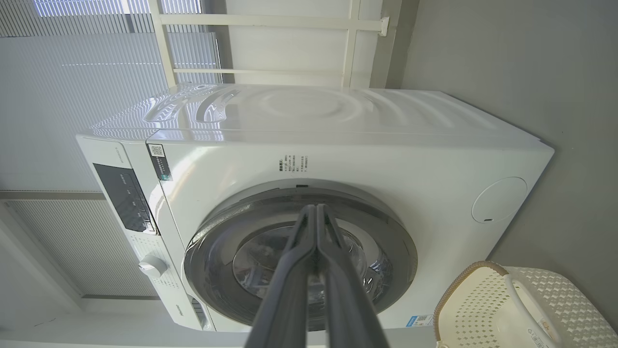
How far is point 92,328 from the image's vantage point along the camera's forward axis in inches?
51.84

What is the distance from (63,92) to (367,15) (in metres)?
1.282

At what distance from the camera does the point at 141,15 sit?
2.671 ft

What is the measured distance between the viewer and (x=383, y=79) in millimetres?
869

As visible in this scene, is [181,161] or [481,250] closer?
[181,161]

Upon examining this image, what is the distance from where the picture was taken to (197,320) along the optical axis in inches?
24.82

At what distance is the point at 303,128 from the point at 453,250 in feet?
1.244

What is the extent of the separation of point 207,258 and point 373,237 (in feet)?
0.963

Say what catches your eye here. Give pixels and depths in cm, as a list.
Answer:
- door (396,251): 39.7 cm

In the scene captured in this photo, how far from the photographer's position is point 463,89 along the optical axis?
22.32 inches

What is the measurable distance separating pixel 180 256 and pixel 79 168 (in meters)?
1.091

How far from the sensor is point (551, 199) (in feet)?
1.215

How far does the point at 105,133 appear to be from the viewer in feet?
1.192

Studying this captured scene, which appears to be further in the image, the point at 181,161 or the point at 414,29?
the point at 414,29

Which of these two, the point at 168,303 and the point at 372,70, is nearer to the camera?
the point at 168,303

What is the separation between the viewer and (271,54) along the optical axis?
3.015 feet

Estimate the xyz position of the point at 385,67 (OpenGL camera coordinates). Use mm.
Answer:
(275, 384, -849)

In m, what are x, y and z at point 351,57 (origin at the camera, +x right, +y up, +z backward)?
(0.160, 0.443, -0.894)
